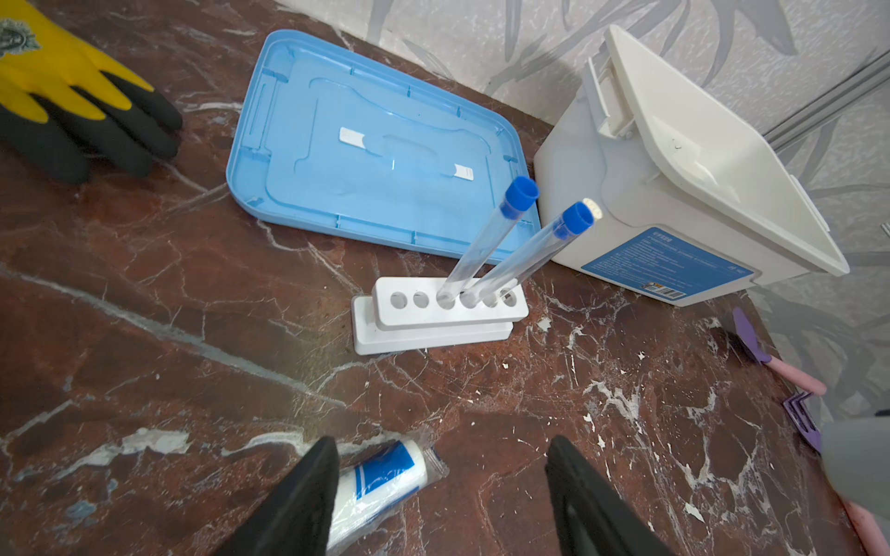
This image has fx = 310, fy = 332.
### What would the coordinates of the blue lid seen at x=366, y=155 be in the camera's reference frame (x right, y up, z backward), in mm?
(-84, 124, -342)

